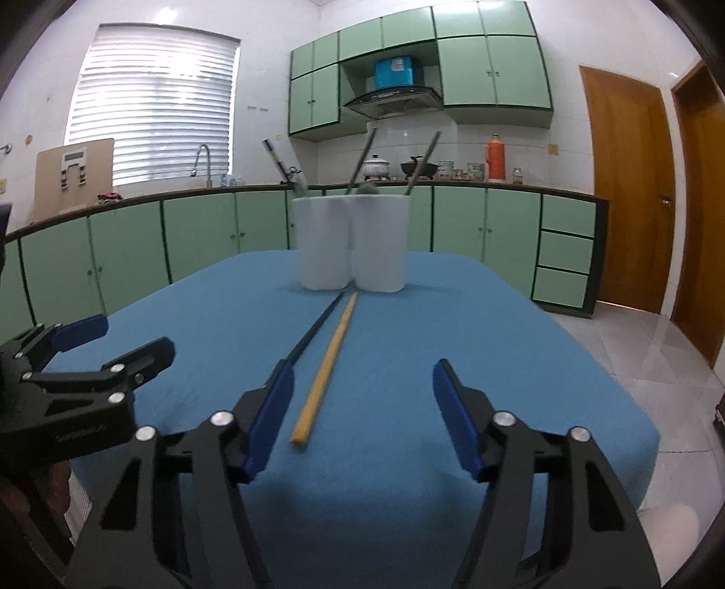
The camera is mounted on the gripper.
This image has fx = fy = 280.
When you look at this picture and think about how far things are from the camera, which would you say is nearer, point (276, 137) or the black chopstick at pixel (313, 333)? the black chopstick at pixel (313, 333)
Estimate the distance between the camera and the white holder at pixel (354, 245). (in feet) 1.1 feet
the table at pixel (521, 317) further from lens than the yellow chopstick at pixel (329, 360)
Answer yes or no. yes
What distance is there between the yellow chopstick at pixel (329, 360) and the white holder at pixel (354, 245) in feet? 0.6 feet
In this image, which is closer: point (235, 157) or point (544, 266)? point (544, 266)
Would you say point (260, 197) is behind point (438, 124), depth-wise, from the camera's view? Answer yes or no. no
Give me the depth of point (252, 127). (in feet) 6.4 feet
